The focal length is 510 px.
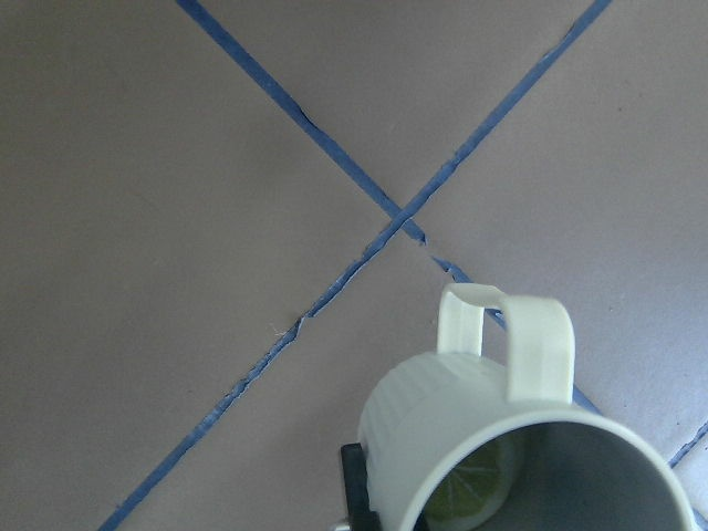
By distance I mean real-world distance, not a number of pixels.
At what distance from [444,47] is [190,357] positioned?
29.3cm

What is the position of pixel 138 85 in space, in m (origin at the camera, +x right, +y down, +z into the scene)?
(-0.139, -0.118, 0.332)

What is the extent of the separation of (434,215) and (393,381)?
211mm

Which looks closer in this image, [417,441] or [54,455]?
[417,441]

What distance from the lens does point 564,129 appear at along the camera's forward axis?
1.334ft

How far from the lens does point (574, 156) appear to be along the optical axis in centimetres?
41.4

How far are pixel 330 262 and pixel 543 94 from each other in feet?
0.685

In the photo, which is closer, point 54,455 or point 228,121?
point 228,121

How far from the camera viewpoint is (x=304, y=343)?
0.401m

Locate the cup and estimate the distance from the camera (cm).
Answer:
(465, 408), 15.8 cm

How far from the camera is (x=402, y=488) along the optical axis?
0.153 meters

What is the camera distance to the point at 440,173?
1.287 ft

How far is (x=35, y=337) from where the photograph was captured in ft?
1.162

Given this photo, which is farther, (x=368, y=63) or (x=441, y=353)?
(x=368, y=63)

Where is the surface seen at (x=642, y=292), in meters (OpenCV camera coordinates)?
(0.259, 0.022, 0.462)

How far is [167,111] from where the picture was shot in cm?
33.9

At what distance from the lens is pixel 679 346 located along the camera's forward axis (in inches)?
19.21

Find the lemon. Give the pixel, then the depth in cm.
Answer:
(470, 492), 20.6 cm

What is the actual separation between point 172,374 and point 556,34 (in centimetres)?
38.4
